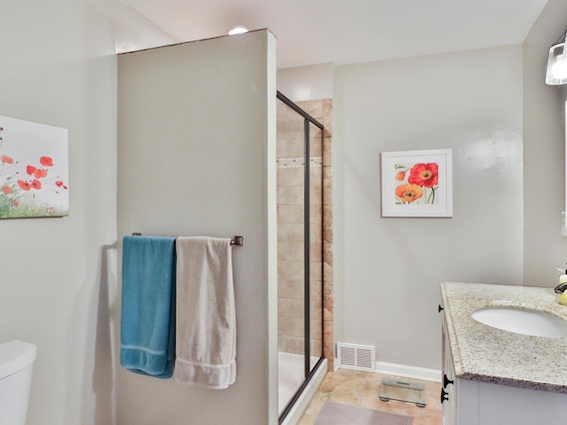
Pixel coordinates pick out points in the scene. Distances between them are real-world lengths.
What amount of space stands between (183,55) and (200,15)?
0.52m

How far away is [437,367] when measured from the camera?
9.07 feet

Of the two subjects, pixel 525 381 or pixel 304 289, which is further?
pixel 304 289

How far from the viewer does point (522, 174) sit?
2.54m

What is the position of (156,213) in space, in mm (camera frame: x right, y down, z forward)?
(-651, 8, 1879)

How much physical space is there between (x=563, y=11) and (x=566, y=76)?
0.43 meters

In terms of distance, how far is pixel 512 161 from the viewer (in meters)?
2.56

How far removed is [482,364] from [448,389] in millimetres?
604

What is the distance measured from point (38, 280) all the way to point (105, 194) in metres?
0.53

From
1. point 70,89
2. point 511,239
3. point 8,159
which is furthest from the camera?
point 511,239

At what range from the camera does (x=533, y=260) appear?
2.39m

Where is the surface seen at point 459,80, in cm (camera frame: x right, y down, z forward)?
(130, -97, 268)

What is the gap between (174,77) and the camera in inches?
72.0

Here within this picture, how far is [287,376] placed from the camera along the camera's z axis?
243 centimetres

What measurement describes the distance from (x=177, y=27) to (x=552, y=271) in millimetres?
2717

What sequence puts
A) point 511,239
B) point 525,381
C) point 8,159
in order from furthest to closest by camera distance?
1. point 511,239
2. point 8,159
3. point 525,381

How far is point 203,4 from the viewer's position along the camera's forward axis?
204 centimetres

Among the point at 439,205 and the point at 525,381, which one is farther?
the point at 439,205

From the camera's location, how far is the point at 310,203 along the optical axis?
2782mm

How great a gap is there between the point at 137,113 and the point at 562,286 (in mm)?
2155

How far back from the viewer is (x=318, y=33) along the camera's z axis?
2.41 metres

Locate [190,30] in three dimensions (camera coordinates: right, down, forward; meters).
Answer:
(-0.60, -1.16, 2.34)

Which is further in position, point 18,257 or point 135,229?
point 135,229
